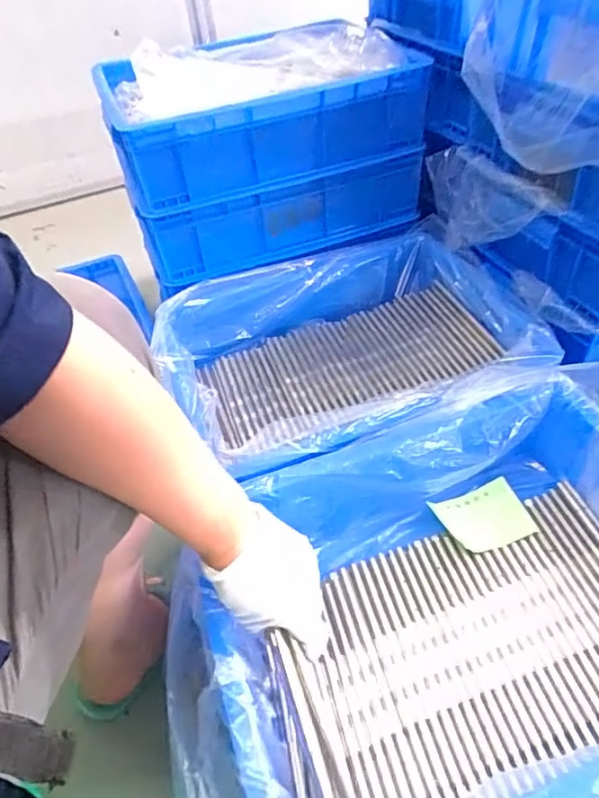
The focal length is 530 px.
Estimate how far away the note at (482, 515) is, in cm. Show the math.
Edge pixels: (428, 503), (538, 530)
True size ≈ 11.6 cm
Apparent size = √((538 - 428)² + (530 - 503)²) = 113 px
Distance = focal length · true size / apparent size = 530 · 11.6 / 113 = 54.4 cm
